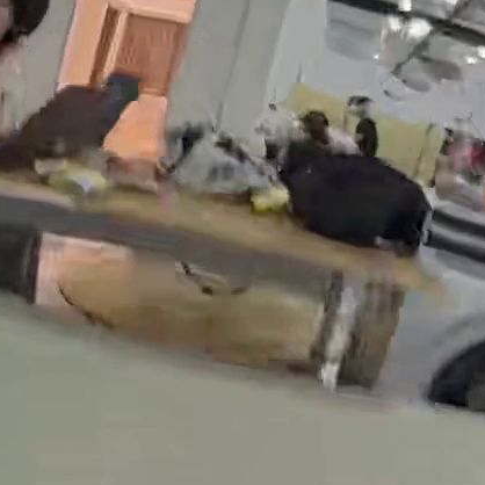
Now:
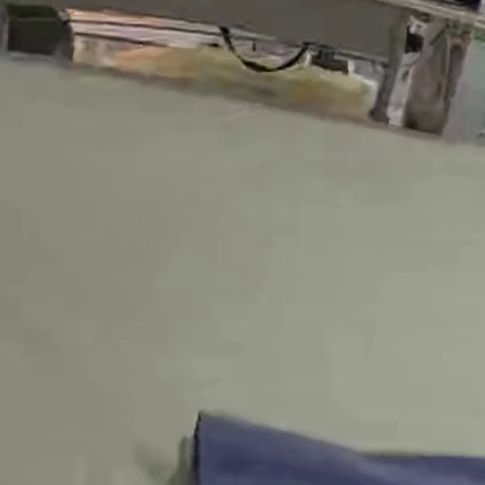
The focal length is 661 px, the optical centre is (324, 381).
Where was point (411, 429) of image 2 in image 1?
out of view
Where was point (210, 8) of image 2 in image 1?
[166, 250]
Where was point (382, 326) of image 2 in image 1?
out of view
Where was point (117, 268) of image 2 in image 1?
out of view
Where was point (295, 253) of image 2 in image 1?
out of view
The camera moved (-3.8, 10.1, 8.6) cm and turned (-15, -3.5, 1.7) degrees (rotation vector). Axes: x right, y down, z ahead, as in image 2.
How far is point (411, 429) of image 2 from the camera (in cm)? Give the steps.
In image 1: out of view, so can't triangulate
Depth by eye ≈ 31.7 cm
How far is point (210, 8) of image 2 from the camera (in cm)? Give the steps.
In image 1: (166, 250)
Lens distortion: too large to triangulate
Depth by eye ≈ 98.2 cm
